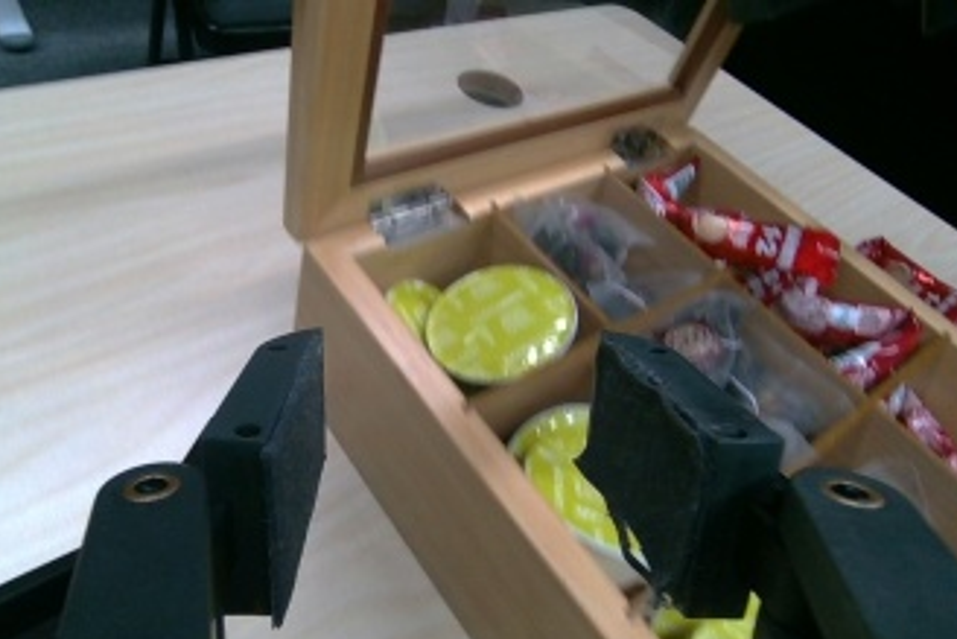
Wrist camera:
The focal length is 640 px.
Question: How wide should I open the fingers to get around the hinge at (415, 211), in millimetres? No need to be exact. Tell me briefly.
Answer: The hinge at (415, 211) is roughly 18 millimeters across.

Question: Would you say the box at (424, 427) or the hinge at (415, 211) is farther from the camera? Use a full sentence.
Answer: Of the pair the box at (424, 427) and the hinge at (415, 211), the one farther out is the hinge.

